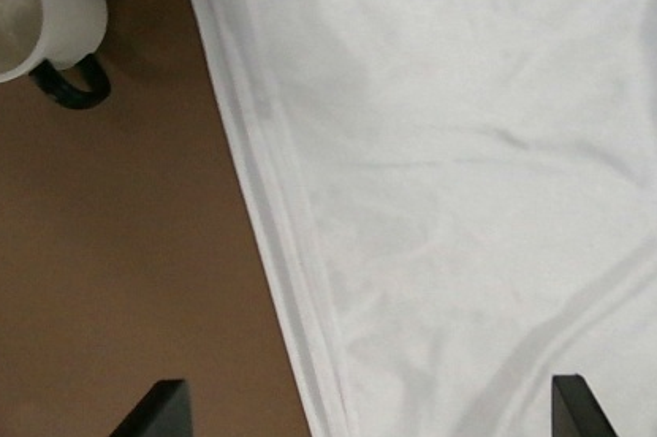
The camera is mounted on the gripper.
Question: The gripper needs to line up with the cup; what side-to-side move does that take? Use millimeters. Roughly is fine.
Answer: left: 283

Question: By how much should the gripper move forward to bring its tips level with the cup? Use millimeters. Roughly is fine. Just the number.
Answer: 293

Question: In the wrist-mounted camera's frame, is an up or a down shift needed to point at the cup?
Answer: up

